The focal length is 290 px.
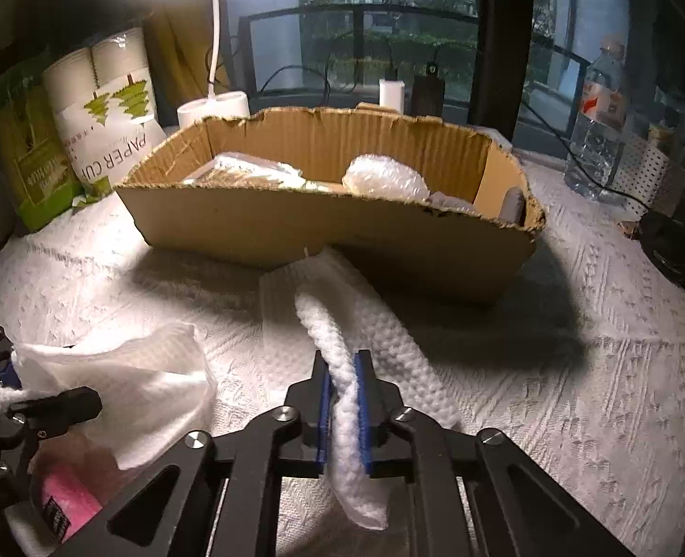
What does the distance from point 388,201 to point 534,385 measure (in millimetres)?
122

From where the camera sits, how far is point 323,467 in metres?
0.06

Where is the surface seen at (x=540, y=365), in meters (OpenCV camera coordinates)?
(0.112, 0.049, 0.129)

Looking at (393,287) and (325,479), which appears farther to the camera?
(393,287)

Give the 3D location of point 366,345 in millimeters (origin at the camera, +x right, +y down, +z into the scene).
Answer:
(10, 29, 121)

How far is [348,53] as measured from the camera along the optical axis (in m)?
1.39

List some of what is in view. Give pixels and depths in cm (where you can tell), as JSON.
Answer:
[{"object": "white waffle-textured towel", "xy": [318, 322], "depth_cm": 12.6}, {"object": "torn cardboard box", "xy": [327, 229], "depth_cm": 13.5}, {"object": "water bottle", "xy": [597, 131]}]

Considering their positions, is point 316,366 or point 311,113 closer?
point 316,366

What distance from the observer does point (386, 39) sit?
135.1cm

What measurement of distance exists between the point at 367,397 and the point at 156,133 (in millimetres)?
399

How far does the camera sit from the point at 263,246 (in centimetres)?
15.9

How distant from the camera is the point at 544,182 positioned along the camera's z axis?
28.1 centimetres

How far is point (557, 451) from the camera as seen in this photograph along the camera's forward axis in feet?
0.31

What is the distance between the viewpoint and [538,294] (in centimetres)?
16.3

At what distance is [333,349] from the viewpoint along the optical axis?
112mm

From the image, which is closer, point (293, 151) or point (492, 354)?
point (492, 354)

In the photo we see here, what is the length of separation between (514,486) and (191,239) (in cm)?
20.5

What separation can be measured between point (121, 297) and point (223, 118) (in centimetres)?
18.0
